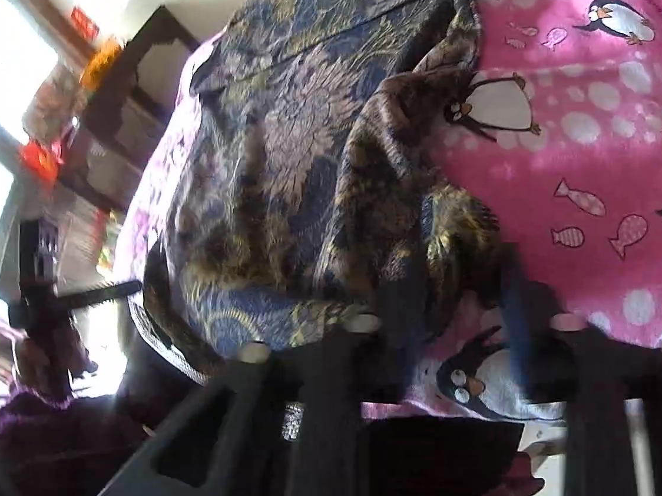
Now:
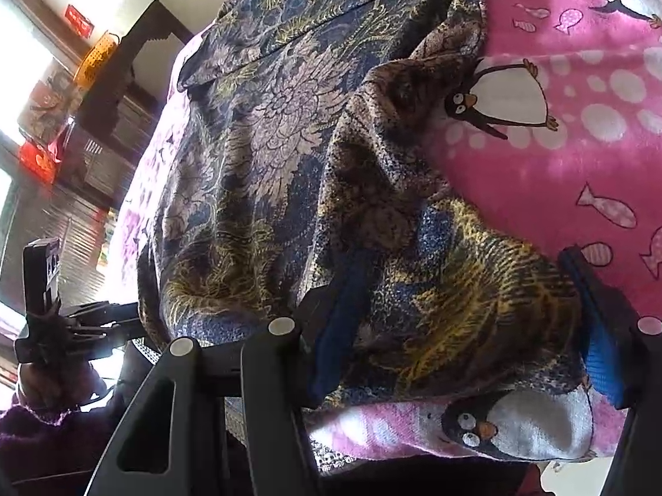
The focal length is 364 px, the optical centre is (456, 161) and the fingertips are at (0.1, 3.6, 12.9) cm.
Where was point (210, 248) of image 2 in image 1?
[226, 239]
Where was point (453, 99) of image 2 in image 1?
[451, 108]
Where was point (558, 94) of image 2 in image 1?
[541, 103]
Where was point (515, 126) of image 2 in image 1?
[503, 130]
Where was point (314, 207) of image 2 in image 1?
[328, 200]
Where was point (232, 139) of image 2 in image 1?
[247, 141]
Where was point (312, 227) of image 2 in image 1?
[326, 217]
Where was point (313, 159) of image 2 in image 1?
[325, 160]
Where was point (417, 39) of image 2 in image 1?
[420, 54]
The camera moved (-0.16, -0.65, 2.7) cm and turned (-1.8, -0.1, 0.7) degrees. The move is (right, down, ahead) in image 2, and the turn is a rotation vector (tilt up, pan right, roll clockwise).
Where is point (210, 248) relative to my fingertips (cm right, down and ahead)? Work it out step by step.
In image 1: (226, 239)
Lens distortion: too large to triangulate
Depth ≈ 20.7 cm
Right of the camera ≈ -17.3 cm
Down from the camera ≈ 6.1 cm
From the fingertips = (right, down, depth) - fingertips = (-17.3, 6.1, 20.7) - (0.1, 3.6, 12.9) = (-17.4, 2.5, 7.8) cm
Between the fingers? no
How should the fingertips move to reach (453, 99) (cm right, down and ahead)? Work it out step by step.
In image 1: (451, 108)
Lens distortion: small
With the camera's turn undone = (451, 108) rotated by (1.8, 0.1, -0.7) degrees = (451, 96)
Parallax in y = 96 - 99 = -3 px, too small to triangulate
Depth ≈ 17.4 cm
Right of the camera = (x - centre x) · depth / focal length = (453 - 456) · 17.4 / 364 = -0.1 cm
Down from the camera = (y - centre y) · depth / focal length = (99 - 161) · 17.4 / 364 = -3.0 cm
From the fingertips = (right, down, depth) - fingertips = (-0.1, -3.0, 17.4) - (0.1, 3.6, 12.9) = (-0.2, -6.6, 4.5) cm
Between the fingers? no
